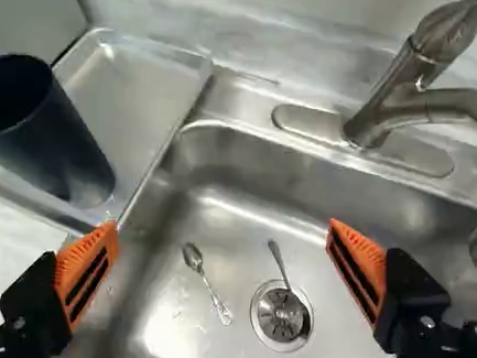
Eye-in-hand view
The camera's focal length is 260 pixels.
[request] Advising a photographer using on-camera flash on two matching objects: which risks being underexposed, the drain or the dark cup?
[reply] the drain
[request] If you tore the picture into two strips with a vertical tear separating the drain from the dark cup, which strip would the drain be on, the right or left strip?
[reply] right
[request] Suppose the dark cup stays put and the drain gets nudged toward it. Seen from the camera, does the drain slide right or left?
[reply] left
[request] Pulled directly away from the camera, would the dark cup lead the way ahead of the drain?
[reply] no
